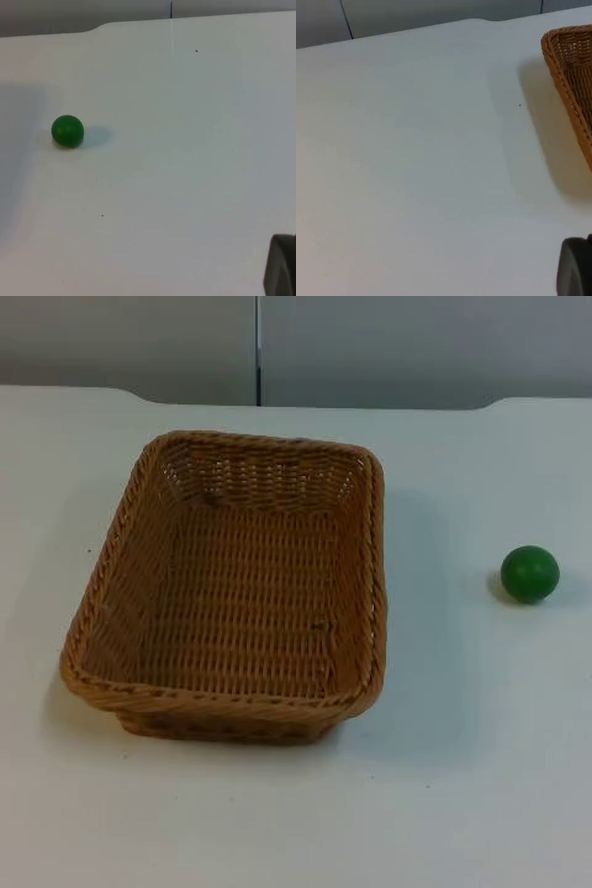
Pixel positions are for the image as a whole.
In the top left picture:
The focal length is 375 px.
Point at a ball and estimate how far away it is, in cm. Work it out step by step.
Pixel: (67, 131)
Edge pixels: (51, 131), (84, 131)
Size in the image = 84 - 51 = 33 px
Physical size: about 4.3 cm
Depth = focal length * physical size / size in the image = 375 * 4.3 / 33 = 48.9 cm
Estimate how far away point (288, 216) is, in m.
0.438
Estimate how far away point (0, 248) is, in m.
0.421
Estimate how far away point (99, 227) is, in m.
0.435
